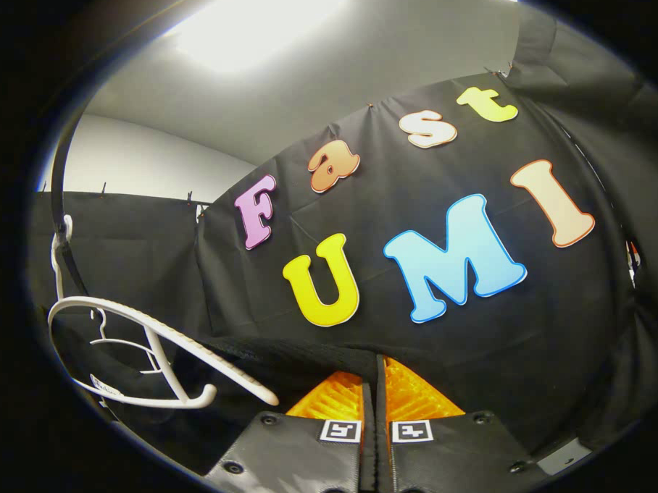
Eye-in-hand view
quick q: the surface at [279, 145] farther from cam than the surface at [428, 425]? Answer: Yep
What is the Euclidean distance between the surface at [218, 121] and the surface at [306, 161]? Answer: 198.0 cm
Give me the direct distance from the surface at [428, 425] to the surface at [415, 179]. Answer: 72.1 cm
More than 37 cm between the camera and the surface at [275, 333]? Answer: Yep
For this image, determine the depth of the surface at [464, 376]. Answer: 40.5 cm
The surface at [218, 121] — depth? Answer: 203.0 cm
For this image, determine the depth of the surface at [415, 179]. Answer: 66.0 cm
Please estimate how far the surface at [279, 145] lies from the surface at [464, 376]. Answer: 309.6 cm
